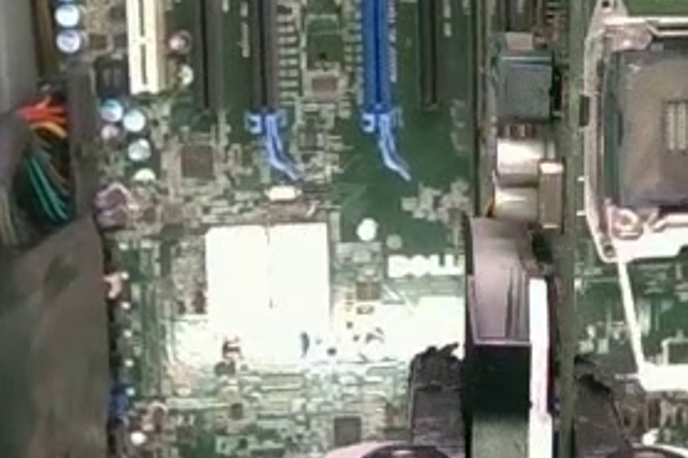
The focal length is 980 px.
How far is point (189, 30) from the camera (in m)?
0.353
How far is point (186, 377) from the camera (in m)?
0.366
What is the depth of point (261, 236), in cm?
35.9
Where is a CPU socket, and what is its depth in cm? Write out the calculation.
Position in the image: (681, 87)
Endpoints: (684, 18), (684, 248)
Apparent size = 248 - 18 = 230 px
Physical size ≈ 8.7 cm
Distance from the camera = focal length × physical size / apparent size = 980 × 8.7 / 230 = 37.1 cm
